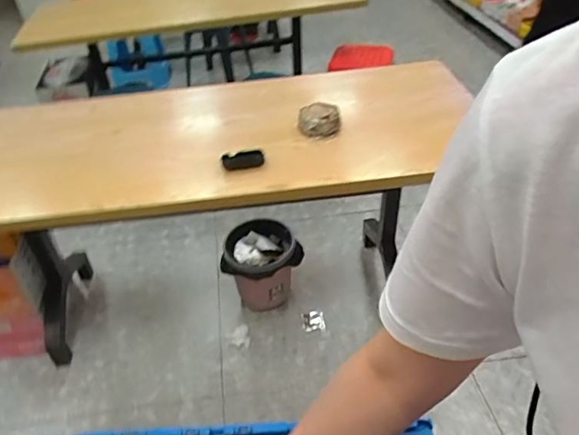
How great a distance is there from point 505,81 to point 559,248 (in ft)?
0.276

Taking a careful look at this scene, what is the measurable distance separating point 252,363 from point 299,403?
0.205 m

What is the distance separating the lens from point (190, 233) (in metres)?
1.971

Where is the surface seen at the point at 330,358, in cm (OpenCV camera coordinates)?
(13.5, 46.6, 157.6)

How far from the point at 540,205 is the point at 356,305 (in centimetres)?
156.9

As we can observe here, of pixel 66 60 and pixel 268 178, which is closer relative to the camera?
pixel 268 178

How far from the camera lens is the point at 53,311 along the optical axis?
1530mm

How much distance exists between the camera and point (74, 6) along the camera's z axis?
200.3 cm

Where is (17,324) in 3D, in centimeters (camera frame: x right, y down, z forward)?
(-88.7, 34.8, 148.0)

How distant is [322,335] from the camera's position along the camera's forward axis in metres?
1.654

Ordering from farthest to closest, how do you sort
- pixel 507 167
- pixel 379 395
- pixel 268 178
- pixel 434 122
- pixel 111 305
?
pixel 111 305 → pixel 434 122 → pixel 268 178 → pixel 379 395 → pixel 507 167

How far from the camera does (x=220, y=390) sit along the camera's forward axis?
4.860 feet

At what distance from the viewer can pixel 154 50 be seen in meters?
2.325

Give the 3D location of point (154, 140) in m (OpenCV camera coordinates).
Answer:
(-0.378, -0.214, 1.290)

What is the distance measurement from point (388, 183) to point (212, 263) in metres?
0.994

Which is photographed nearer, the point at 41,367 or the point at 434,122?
the point at 434,122

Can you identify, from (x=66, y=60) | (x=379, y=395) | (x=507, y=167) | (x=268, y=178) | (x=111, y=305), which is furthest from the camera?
(x=66, y=60)

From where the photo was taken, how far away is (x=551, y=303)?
0.794ft

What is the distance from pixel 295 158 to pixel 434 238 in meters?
0.940

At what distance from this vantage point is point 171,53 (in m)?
2.528

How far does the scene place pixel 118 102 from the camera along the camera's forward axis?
1.394 metres

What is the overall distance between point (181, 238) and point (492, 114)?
185.5cm

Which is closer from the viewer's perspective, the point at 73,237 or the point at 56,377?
the point at 56,377
